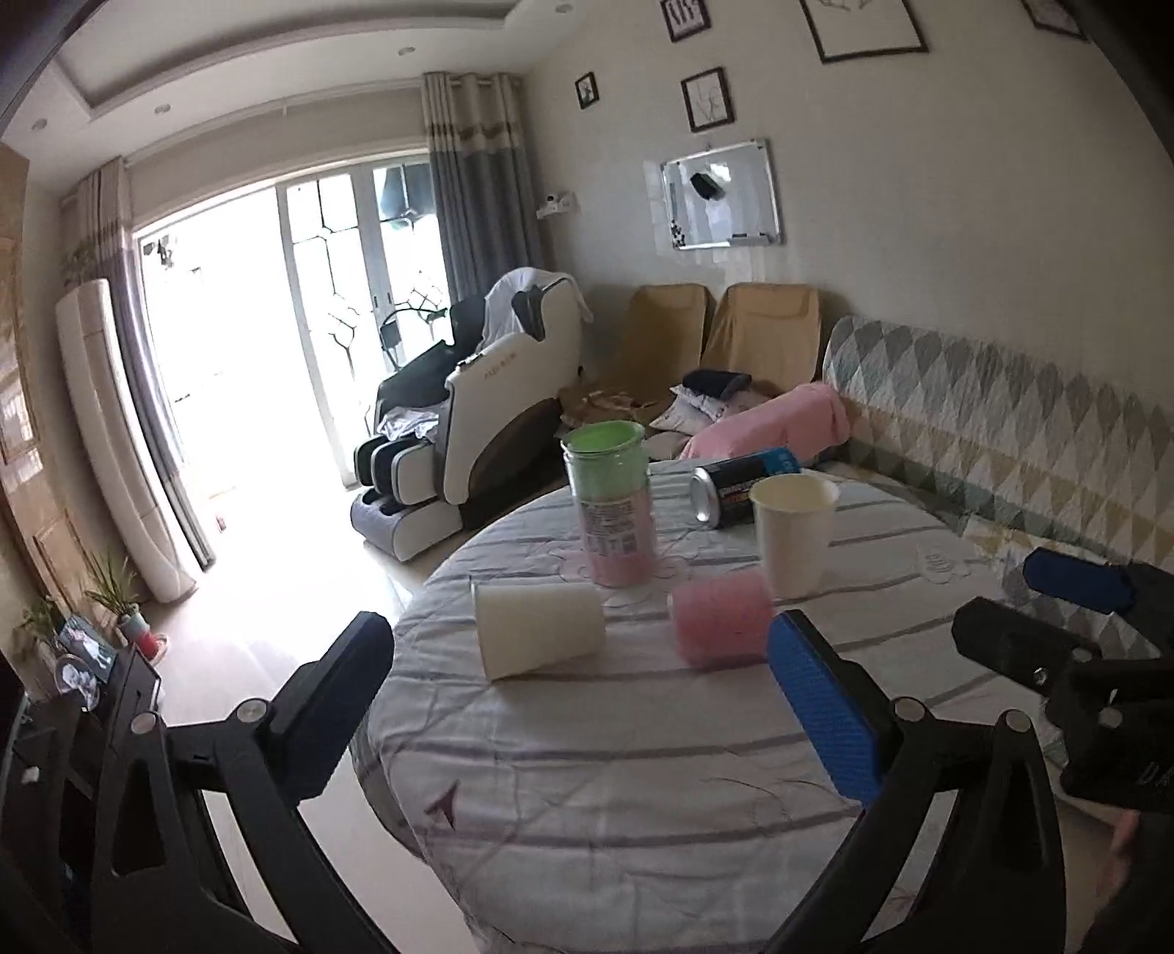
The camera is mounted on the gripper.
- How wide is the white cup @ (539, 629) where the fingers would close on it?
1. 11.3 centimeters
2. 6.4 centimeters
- 2
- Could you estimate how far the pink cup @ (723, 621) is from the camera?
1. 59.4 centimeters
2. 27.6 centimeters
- 2
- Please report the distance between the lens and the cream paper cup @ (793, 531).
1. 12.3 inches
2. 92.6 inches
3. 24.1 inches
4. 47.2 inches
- 1
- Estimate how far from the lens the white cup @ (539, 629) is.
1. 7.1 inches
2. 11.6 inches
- 2
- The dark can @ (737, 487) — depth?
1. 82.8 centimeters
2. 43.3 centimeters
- 2
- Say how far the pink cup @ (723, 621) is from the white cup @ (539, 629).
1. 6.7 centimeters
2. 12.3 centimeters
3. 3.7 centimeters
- 2
